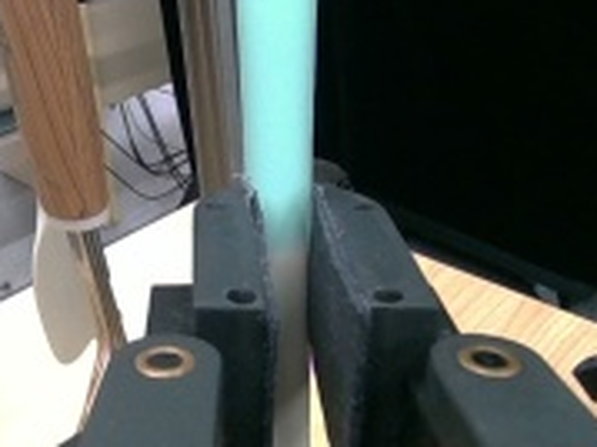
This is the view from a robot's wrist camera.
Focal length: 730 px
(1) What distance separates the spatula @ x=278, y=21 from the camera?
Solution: 3.7 inches, roughly.
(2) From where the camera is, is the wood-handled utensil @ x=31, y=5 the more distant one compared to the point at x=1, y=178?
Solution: no
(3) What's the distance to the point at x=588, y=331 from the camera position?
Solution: It's about 22.3 inches away.
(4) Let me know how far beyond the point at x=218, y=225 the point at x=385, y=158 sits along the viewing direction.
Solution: Close to 59.5 inches.
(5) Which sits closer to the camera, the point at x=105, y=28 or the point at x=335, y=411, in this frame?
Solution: It's the point at x=335, y=411.
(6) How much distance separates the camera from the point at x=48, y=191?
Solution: About 6.8 inches from the camera.
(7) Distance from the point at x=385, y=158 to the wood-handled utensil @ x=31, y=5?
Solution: Estimated: 58.4 inches.
